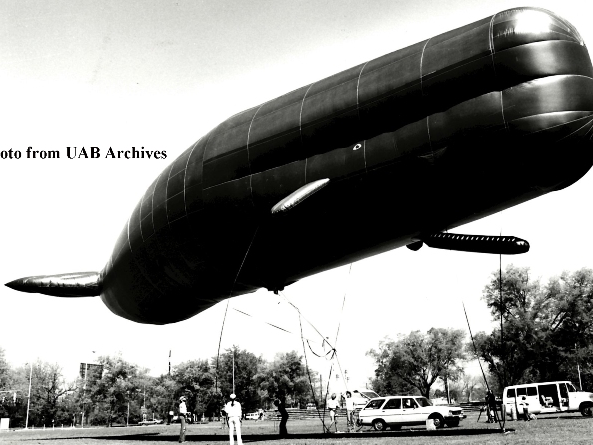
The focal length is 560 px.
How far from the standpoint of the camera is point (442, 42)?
13.2 metres

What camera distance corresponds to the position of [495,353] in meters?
59.7

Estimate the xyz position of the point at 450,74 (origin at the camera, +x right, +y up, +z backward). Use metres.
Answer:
(3.51, 3.38, -12.71)

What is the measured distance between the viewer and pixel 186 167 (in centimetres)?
1763

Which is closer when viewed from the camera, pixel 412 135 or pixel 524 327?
pixel 412 135

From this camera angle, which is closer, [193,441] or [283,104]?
[283,104]

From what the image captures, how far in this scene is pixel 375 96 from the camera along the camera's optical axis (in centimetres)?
1372

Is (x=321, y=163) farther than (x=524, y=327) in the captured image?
No

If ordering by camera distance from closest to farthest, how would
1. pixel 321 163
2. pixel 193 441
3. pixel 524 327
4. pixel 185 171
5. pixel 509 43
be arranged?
1. pixel 509 43
2. pixel 321 163
3. pixel 185 171
4. pixel 193 441
5. pixel 524 327

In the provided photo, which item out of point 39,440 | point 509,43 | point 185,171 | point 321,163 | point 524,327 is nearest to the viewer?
point 509,43

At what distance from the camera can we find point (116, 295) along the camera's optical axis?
23525 mm

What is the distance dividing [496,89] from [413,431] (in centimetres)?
1692

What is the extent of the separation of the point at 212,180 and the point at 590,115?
9937 millimetres

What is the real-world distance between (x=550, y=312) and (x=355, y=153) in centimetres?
5283

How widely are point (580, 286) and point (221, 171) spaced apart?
175ft

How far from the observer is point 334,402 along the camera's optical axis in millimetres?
27991

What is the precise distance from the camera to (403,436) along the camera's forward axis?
20.2 m

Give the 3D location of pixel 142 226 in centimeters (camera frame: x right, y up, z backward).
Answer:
(-544, -14, -1964)

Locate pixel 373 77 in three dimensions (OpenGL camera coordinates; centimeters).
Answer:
(192, 363, -1393)

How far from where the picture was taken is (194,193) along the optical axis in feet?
55.5

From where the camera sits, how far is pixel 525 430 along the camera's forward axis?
20650 millimetres

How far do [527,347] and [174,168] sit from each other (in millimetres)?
48955

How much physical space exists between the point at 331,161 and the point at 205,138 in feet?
16.8
